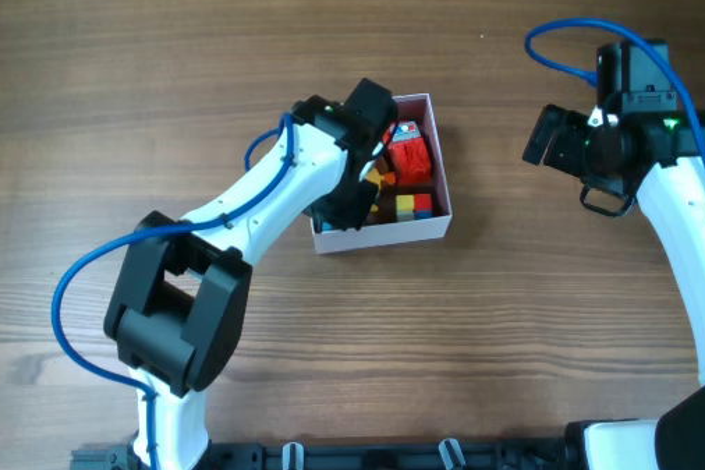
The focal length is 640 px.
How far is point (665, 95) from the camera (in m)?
0.57
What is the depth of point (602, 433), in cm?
64.8
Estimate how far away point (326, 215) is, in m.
0.78
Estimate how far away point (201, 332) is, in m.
0.47
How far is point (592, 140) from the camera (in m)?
0.65
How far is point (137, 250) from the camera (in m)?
0.47
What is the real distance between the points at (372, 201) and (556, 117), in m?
0.24
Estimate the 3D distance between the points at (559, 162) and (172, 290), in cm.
43.5
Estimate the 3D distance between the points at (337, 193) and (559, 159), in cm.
24.8
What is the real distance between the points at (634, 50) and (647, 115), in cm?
7.8
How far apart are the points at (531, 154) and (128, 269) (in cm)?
46.2
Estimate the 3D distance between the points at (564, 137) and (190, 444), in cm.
51.5
